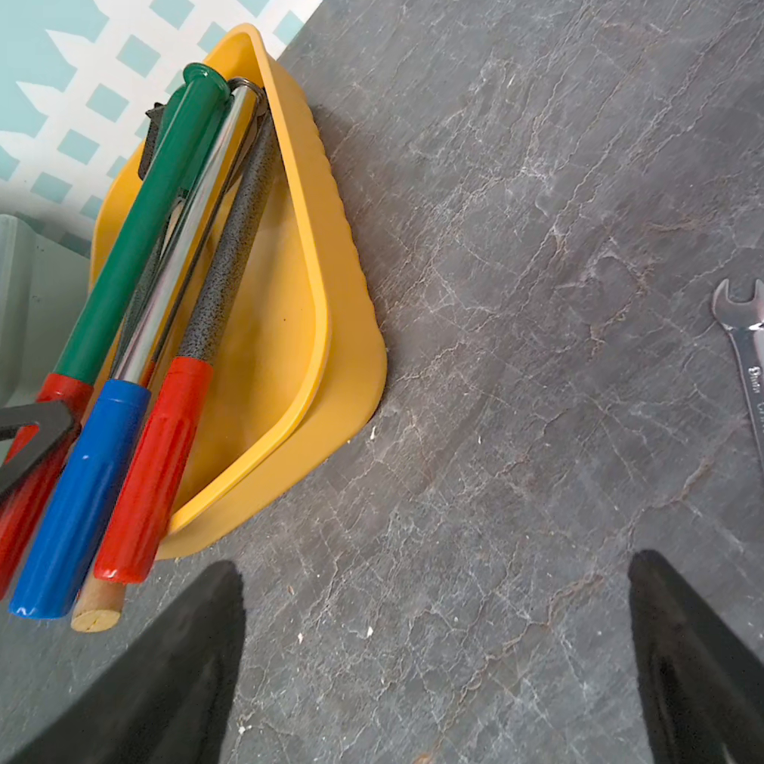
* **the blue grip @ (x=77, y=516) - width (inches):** 1.1
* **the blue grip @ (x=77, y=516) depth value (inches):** 10.1
